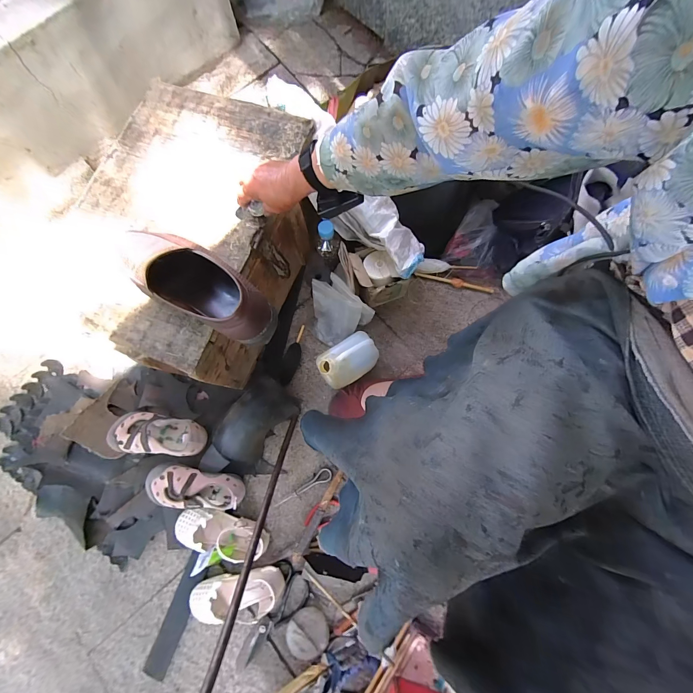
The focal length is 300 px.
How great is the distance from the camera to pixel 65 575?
2.007ft

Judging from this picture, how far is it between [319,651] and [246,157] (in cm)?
92.1

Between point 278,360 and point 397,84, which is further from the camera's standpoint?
point 278,360

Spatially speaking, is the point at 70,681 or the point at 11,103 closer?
the point at 70,681

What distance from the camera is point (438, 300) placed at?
28.61 inches

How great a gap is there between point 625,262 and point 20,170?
46.35 inches

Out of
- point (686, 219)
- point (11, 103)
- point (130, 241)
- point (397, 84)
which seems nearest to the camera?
point (686, 219)

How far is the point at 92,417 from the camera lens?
0.62m

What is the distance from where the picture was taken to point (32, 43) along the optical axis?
60.2 centimetres

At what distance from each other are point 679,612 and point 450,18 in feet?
3.41

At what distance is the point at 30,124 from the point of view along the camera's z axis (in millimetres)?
683

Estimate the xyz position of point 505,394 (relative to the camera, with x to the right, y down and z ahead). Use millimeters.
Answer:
(140, 42, 265)

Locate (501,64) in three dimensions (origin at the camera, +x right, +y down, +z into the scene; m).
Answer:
(0.099, -0.180, 0.193)

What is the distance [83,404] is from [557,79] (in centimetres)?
90.1

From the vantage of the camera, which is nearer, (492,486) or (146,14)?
(492,486)

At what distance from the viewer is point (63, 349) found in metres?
0.71

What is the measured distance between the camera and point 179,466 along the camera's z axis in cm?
59.4

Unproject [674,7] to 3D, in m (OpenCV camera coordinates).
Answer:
(0.142, -0.146, 0.130)

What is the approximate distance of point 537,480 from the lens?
22.7cm

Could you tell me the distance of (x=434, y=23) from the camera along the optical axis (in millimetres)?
705

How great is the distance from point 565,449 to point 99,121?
1.16 m

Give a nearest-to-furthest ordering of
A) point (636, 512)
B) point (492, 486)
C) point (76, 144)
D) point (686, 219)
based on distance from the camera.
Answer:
point (686, 219)
point (492, 486)
point (636, 512)
point (76, 144)

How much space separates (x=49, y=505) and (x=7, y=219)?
67.2 centimetres
